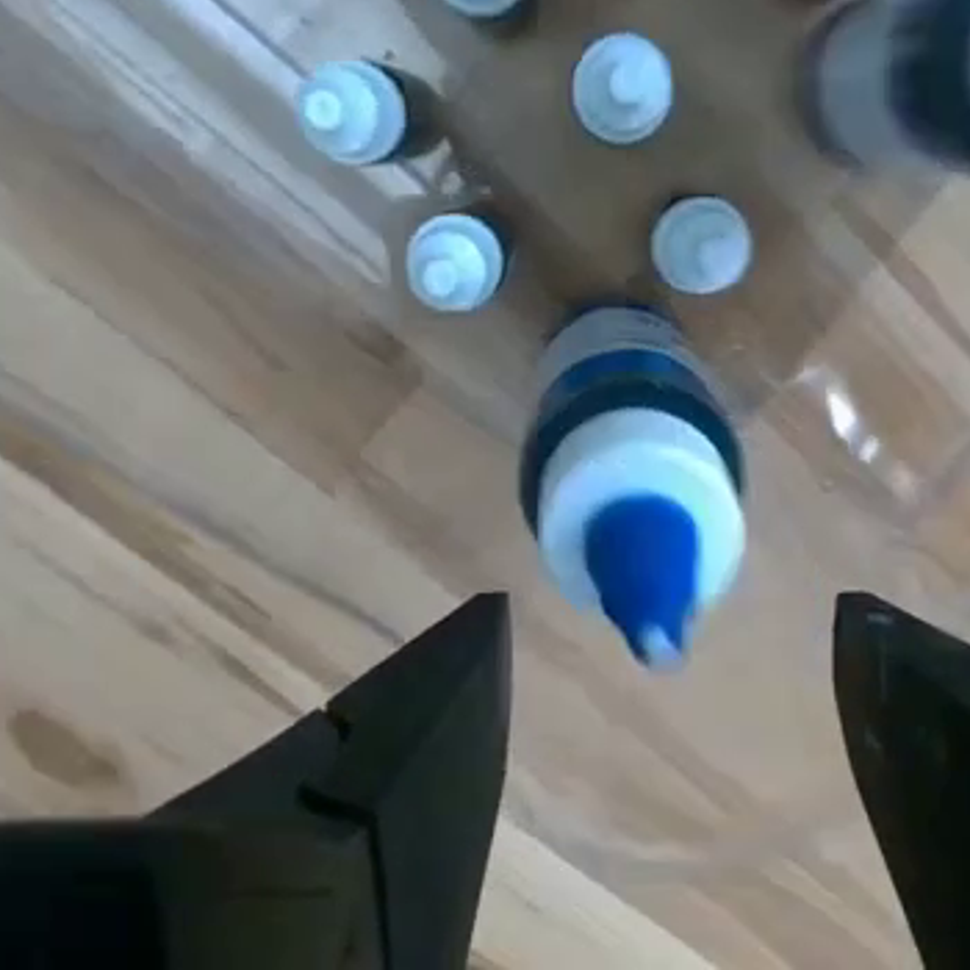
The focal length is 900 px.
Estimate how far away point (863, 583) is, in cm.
23.6
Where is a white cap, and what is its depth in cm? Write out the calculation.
Position in the image: (622, 87)
Edge pixels: (575, 88), (672, 88)
Apparent size = 672 - 575 = 97 px
True size ≈ 1.7 cm
Distance from the camera = focal length * true size / apparent size = 900 * 1.7 / 97 = 15.8 cm
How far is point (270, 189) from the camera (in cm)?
19.6
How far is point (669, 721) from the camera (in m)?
0.248
